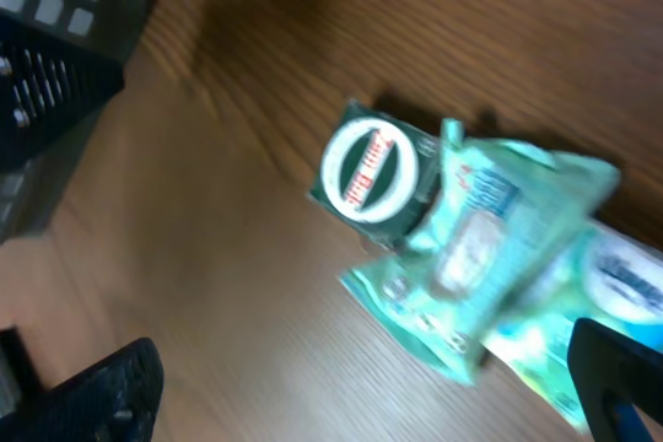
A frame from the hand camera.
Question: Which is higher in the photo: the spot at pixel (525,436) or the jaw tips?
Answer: the jaw tips

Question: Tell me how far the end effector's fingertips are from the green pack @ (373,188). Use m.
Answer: 0.131 meters

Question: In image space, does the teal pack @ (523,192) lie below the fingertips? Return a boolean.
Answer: false

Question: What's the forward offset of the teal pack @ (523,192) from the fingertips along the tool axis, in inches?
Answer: 3.5 inches

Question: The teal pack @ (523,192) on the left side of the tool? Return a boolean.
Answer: false

